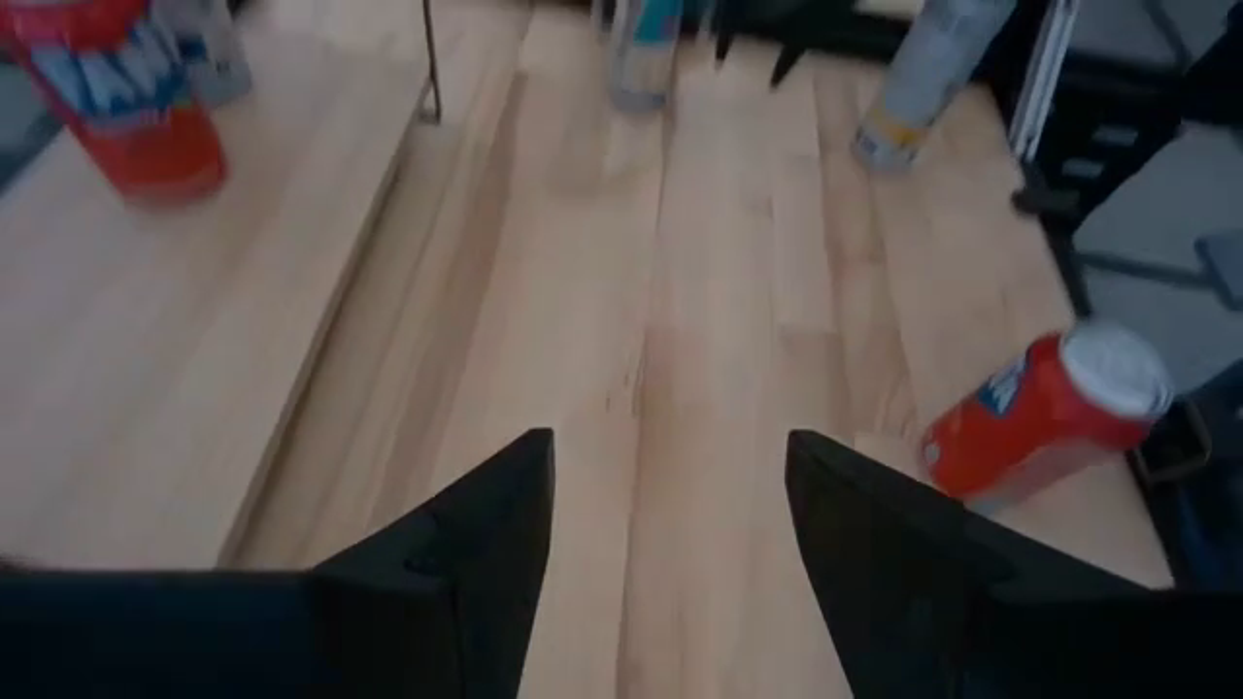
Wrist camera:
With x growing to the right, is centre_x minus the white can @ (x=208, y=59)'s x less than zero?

No

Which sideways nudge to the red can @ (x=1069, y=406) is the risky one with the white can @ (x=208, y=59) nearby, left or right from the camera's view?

Left

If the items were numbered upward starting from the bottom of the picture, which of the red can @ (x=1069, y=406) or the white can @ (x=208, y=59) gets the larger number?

The white can

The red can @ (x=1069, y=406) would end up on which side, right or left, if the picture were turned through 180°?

Left

